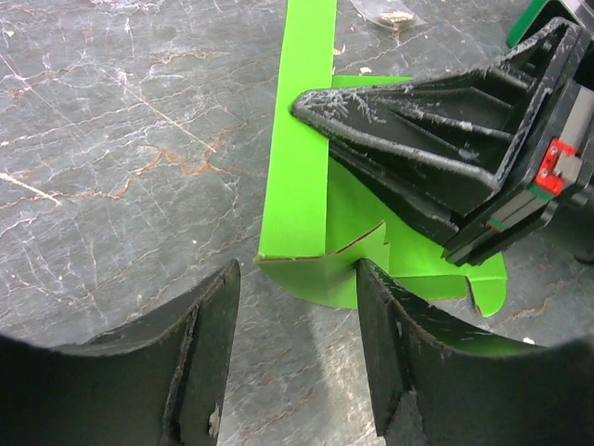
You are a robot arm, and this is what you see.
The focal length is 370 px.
What is the distance between the camera and the spot at 50,314 in m? Roughly is fine. Number only.
0.18

What is the distance between the camera and the spot at 62,123 in m? Roughly is fine. Number only.
0.21

What is the distance between the camera and the spot at 206,101 in m? Roughly is fine. Number only.
0.23

What is the distance between the camera and the spot at 431,201 in m? Roughly is fine. Number only.
0.14

